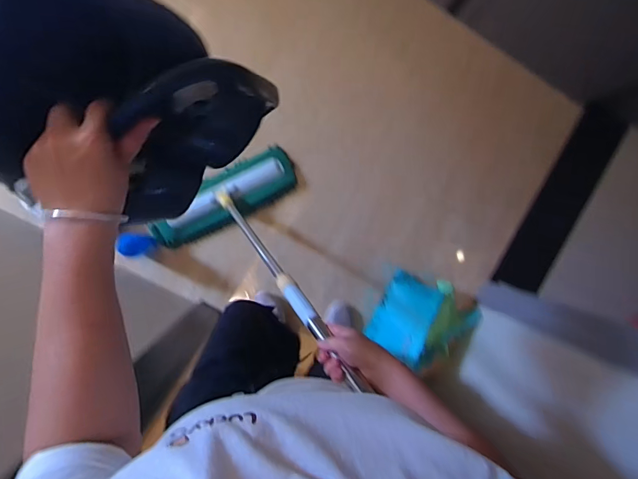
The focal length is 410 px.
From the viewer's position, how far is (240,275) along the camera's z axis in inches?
55.33

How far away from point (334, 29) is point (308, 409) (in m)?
1.421

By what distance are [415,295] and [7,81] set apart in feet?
3.899

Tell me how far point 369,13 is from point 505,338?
3.934 ft

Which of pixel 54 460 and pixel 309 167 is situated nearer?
pixel 54 460

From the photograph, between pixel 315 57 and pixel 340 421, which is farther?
pixel 315 57

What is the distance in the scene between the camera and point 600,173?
147.0 centimetres

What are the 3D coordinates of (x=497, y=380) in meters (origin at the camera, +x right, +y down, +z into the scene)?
(0.550, 0.435, 1.202)

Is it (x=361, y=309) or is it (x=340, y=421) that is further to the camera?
(x=361, y=309)

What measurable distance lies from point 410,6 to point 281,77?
52.4 centimetres

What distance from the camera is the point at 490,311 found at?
1370 mm

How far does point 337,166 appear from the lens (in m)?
1.444

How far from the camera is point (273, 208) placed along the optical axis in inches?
54.84

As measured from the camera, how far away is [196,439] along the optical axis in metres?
0.273

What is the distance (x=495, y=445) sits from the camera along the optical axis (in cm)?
102.3

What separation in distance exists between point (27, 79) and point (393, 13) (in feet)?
4.384

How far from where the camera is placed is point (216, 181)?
133.6 cm

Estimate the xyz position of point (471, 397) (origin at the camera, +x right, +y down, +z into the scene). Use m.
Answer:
(0.433, 0.446, 1.115)

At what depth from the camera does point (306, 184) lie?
1.412 meters

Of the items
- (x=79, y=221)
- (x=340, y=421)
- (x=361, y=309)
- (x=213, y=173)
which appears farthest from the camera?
(x=361, y=309)

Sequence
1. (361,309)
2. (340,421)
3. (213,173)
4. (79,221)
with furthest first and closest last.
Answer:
1. (361,309)
2. (213,173)
3. (79,221)
4. (340,421)

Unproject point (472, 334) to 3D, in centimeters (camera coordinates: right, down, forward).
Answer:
(53.9, 33.1, 137.3)

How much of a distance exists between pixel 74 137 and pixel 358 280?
1199mm
